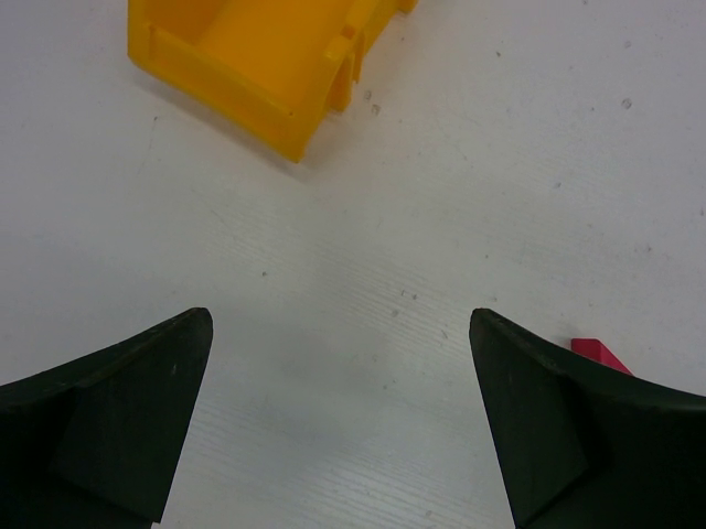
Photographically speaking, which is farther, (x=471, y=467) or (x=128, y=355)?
(x=471, y=467)

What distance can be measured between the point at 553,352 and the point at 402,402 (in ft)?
0.584

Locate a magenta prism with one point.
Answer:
[596, 353]

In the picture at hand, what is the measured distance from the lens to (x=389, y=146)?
0.287m

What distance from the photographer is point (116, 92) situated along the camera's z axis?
277mm

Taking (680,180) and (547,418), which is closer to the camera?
(547,418)

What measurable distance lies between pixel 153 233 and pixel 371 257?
0.137 meters

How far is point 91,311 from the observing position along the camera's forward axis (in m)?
0.257

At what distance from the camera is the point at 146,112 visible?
0.908 feet

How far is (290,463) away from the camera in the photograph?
0.254 meters

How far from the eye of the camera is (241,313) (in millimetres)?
264

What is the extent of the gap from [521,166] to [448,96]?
70 mm

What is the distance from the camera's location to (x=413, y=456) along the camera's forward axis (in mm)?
260

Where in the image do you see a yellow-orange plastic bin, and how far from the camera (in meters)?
(254, 55), 0.287 meters

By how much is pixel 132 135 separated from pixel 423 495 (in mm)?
290

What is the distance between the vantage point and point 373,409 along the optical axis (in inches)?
10.32

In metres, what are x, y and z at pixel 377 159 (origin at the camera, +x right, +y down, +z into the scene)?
(0.012, -0.072, 0.285)

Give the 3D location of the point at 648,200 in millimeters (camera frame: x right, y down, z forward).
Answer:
(200, -47, 295)

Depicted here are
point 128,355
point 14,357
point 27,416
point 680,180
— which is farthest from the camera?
point 680,180
